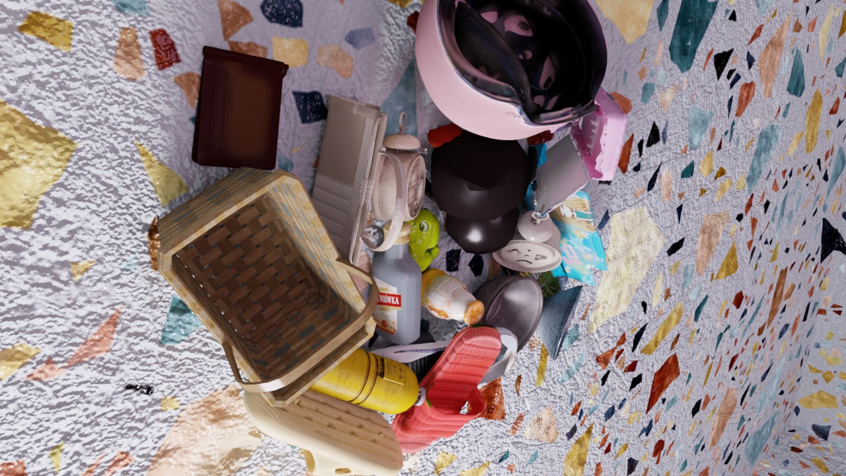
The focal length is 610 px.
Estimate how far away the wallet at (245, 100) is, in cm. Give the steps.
Edge pixels: (246, 54), (233, 168)
Actual size ≈ 11.8 cm
Size in pixels = sqrt((246 - 233)^2 + (168 - 54)^2) = 115 px
Distance = focal length * actual size / size in pixels = 610 * 11.8 / 115 = 62.6 cm
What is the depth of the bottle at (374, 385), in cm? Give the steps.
Edge pixels: (310, 387), (424, 396)
Actual size ≈ 15.0 cm
Size in pixels = sqrt((424 - 310)^2 + (396 - 387)^2) = 114 px
Distance = focal length * actual size / size in pixels = 610 * 15.0 / 114 = 80.3 cm
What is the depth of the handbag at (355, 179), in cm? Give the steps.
Edge pixels: (377, 106), (350, 262)
Actual size ≈ 16.8 cm
Size in pixels = sqrt((377 - 350)^2 + (262 - 106)^2) = 158 px
Distance = focal length * actual size / size in pixels = 610 * 16.8 / 158 = 64.9 cm
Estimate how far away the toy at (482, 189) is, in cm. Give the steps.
Edge pixels: (475, 134), (475, 254)
Actual size ≈ 16.3 cm
Size in pixels = 254 - 134 = 120 px
Distance = focal length * actual size / size in pixels = 610 * 16.3 / 120 = 82.9 cm
